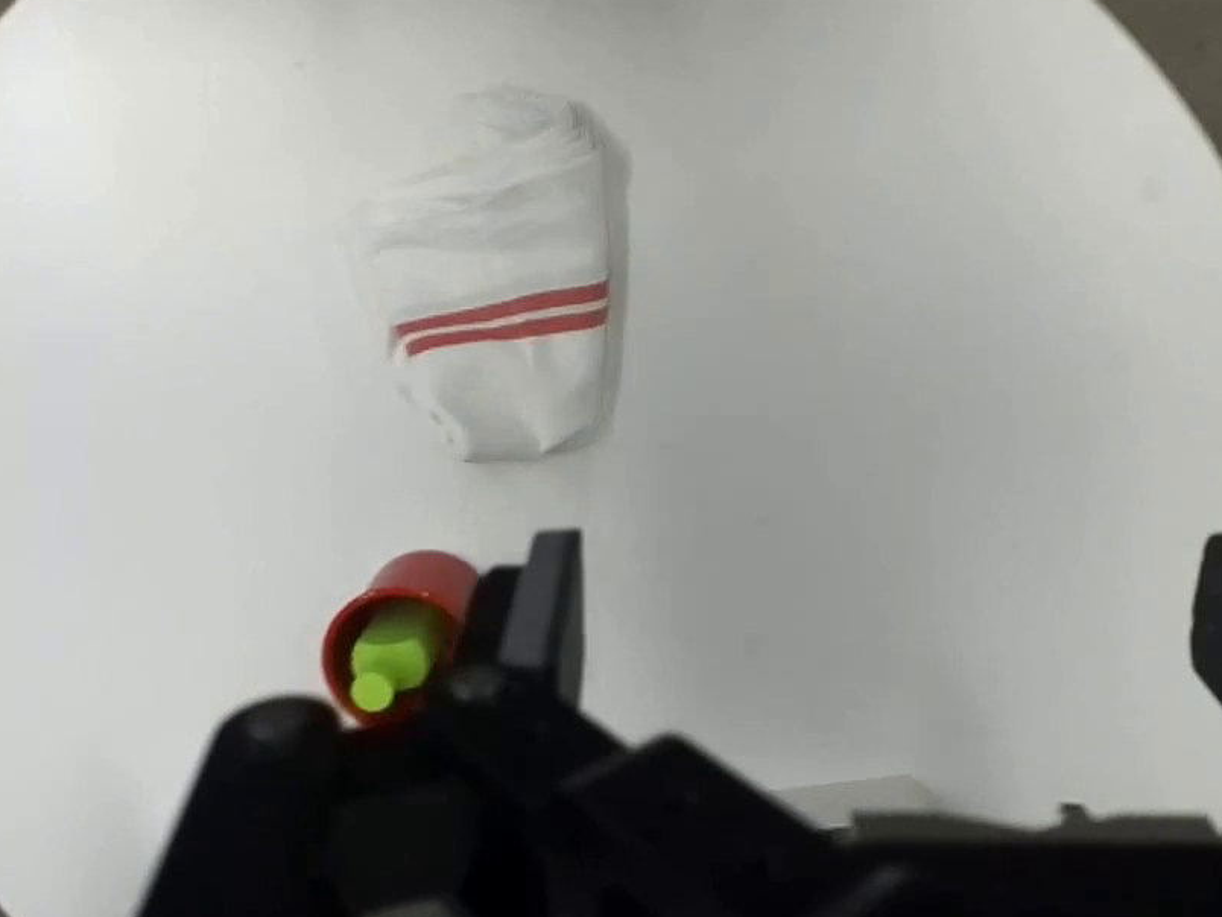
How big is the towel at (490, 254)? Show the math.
Real size ≈ 20.9 cm
Edges: (483, 91), (499, 461)
Size in pixels = √((499 - 483)² + (461 - 91)²) = 370 px
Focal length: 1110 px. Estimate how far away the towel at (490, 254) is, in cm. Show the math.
Depth = focal length · real size / size in pixels = 1110 · 20.9 / 370 = 62.7 cm
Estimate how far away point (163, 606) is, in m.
0.70
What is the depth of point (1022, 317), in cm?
63.8
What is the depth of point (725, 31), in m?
0.60
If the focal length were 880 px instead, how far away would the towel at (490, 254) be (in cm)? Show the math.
Depth = focal length · real size / size in pixels = 880 · 20.9 / 370 = 49.7 cm
